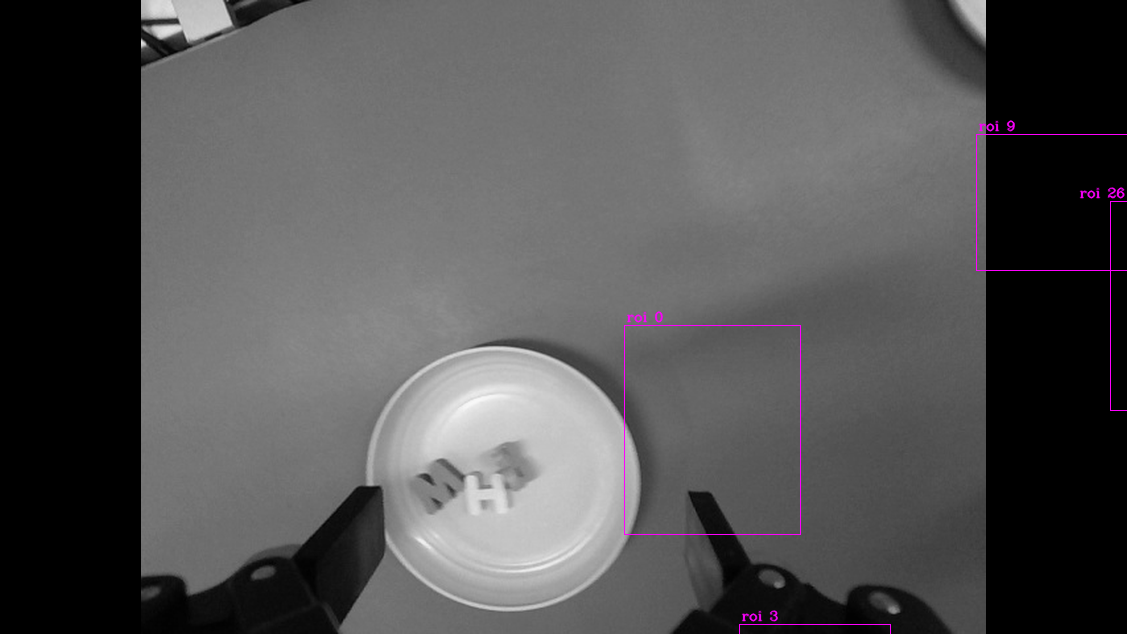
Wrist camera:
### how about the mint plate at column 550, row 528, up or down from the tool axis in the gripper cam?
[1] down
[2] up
[1] down

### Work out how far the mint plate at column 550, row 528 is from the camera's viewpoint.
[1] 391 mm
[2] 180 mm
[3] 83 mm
[1] 391 mm

